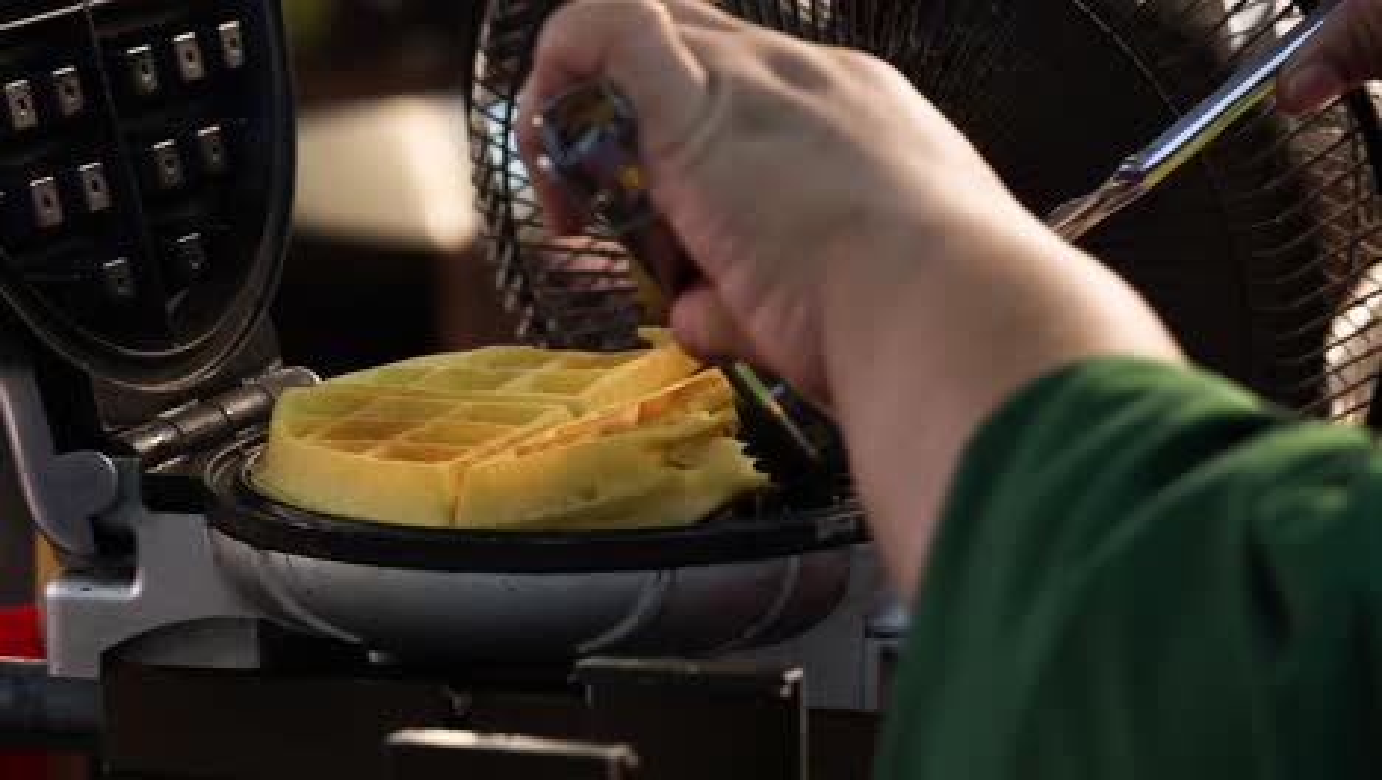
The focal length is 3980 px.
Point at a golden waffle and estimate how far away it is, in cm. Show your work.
Location: (515, 438)
Edge pixels: (267, 450), (733, 432)
Size in pixels = √((733 − 267)² + (450 − 432)²) = 466 px
True size ≈ 14.9 cm
Distance = focal length × true size ÷ size in pixels = 3980 × 14.9 ÷ 466 = 127.3 cm
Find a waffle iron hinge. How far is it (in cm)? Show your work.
Location: (211, 421)
Edge pixels: (128, 453), (317, 376)
Size in pixels = √((317 − 128)² + (453 − 376)²) = 204 px
True size ≈ 7.1 cm
Distance = focal length × true size ÷ size in pixels = 3980 × 7.1 ÷ 204 = 138.5 cm
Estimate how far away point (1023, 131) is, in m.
1.460
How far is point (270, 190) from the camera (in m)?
1.456
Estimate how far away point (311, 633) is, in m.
1.259
